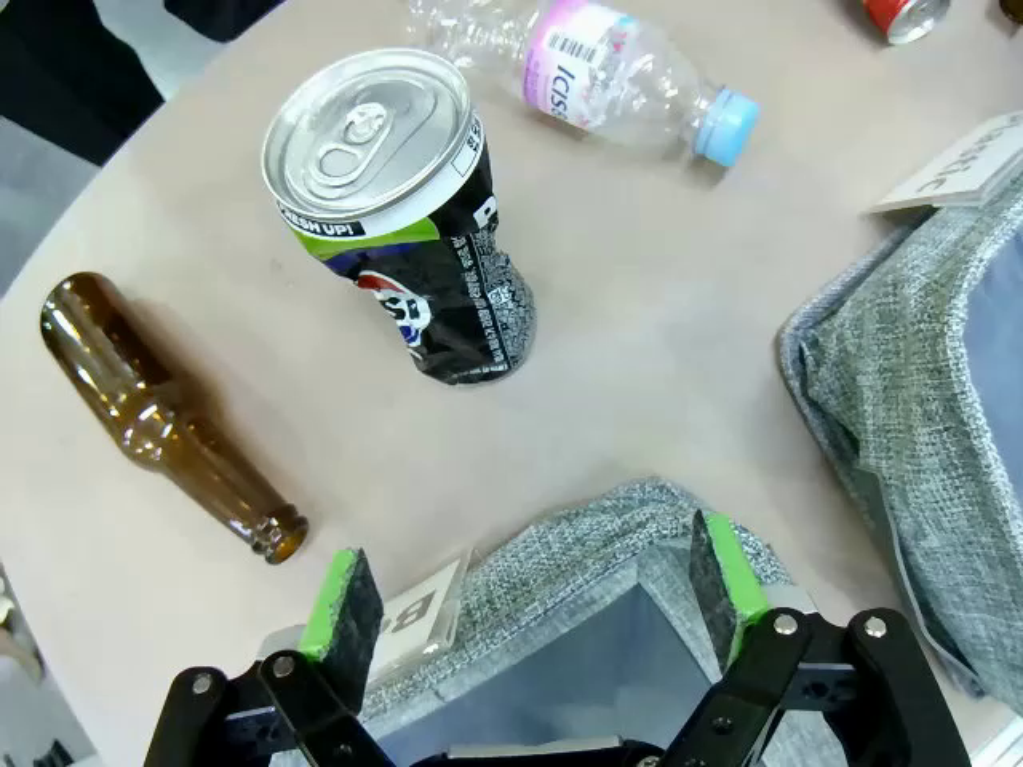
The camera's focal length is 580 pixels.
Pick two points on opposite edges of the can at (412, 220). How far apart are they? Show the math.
Real size: about 4.9 cm
Edge pixels: (308, 250), (494, 197)
Size in pixels = sqrt((494 - 308)^2 + (250 - 197)^2) = 193 px
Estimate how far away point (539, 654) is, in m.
0.232
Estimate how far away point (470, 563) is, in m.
0.241
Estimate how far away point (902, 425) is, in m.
0.150
